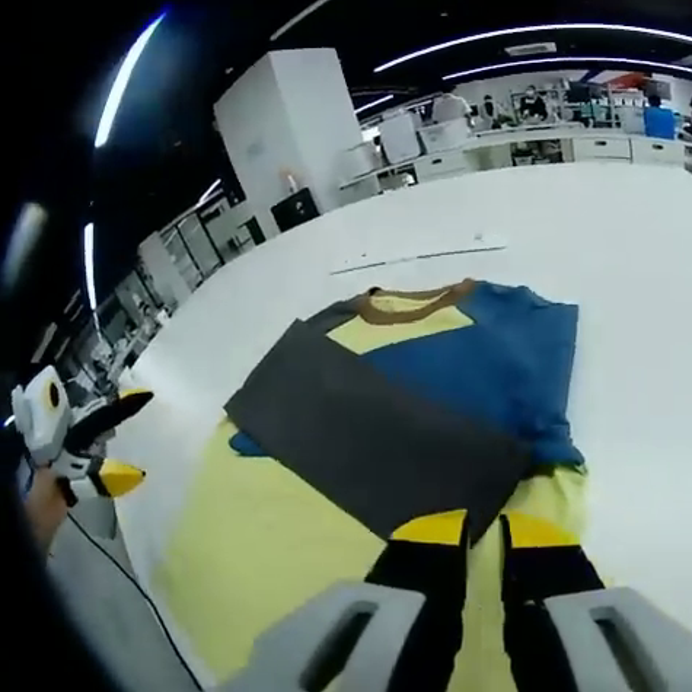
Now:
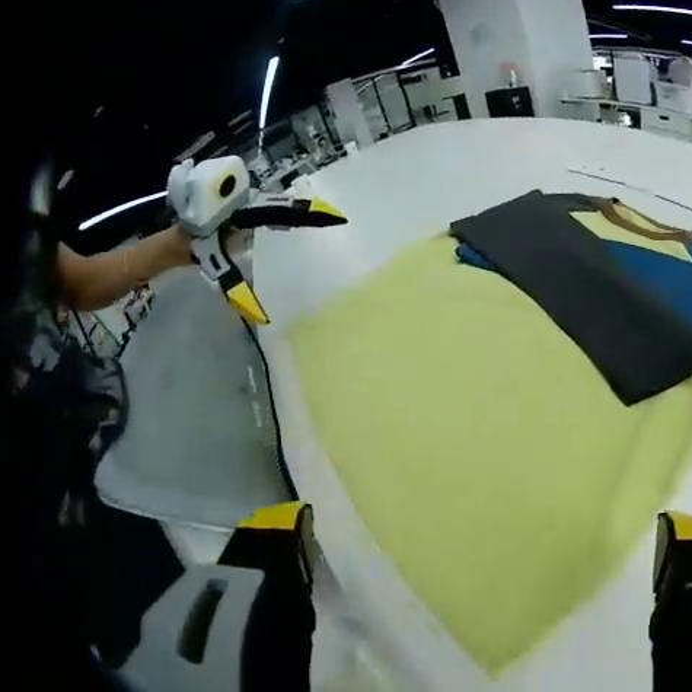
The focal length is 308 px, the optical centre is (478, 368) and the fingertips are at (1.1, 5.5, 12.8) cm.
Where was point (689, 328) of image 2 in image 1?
[485, 426]
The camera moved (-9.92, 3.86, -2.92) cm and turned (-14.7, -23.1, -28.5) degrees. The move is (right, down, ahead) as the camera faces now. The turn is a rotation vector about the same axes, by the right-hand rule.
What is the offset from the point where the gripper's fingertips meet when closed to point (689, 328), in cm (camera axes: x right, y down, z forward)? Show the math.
Match in image 1: (485, 426)
Lens distortion: too large to triangulate
Estimated depth ≈ 20.0 cm
Right of the camera ≈ 16.6 cm
Down from the camera ≈ -3.2 cm
From the fingertips = (right, down, depth) - fingertips = (16.6, -3.2, 20.0) - (1.1, 5.5, 12.8) = (15.5, -8.7, 7.2) cm
If I closed now, would that point be between the fingertips? no
